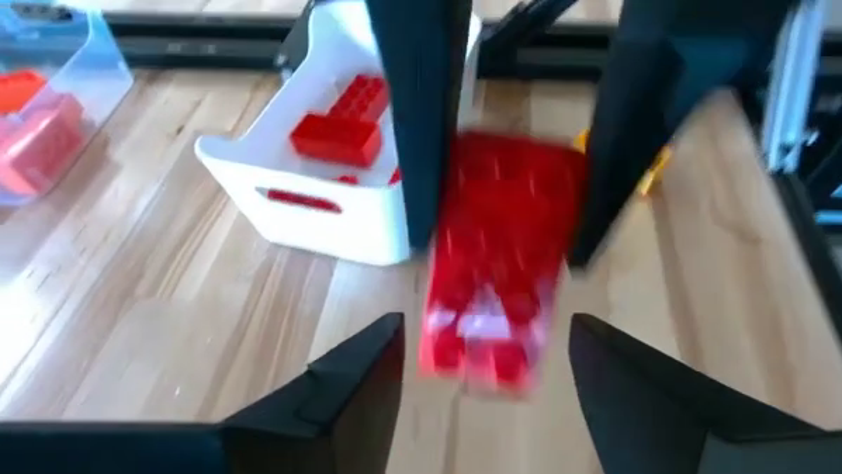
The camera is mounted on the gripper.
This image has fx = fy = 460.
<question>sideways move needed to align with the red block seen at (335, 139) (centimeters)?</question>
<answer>10 cm to the left</answer>
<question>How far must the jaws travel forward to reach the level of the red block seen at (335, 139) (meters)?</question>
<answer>0.26 m</answer>
